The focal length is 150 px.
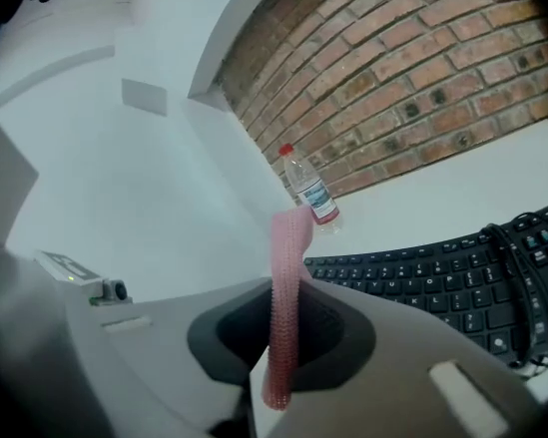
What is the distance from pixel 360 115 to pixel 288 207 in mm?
435

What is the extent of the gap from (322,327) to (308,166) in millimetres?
290

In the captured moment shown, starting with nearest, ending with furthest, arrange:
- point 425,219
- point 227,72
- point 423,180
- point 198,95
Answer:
1. point 425,219
2. point 423,180
3. point 227,72
4. point 198,95

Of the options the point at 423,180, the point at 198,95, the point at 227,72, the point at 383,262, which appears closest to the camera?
the point at 383,262

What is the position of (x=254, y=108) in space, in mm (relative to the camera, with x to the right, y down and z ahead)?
(-85, -422, 492)

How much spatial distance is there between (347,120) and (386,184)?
0.694ft

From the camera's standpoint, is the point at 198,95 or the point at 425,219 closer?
the point at 425,219

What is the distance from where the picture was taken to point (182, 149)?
54.0 centimetres

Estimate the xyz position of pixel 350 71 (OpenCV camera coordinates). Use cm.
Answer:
(18.7, -37.2, 24.8)

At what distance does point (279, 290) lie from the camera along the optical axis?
0.086m

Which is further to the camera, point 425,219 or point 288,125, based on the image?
point 288,125

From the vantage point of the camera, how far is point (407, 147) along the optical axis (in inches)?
10.77

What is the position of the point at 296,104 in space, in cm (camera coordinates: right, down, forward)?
(6.6, -35.7, 39.1)

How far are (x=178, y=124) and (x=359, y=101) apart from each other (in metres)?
0.660

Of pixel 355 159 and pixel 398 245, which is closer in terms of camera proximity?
pixel 398 245

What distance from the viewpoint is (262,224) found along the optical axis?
22.56 inches

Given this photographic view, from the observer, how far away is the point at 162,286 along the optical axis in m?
0.452

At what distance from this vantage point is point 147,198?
0.466 meters

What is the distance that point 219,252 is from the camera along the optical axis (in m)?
0.522

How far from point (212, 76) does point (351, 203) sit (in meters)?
0.710

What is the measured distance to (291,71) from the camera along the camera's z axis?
33.1cm

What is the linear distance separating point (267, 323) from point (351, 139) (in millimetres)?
457

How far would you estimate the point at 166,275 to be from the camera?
46.4 cm
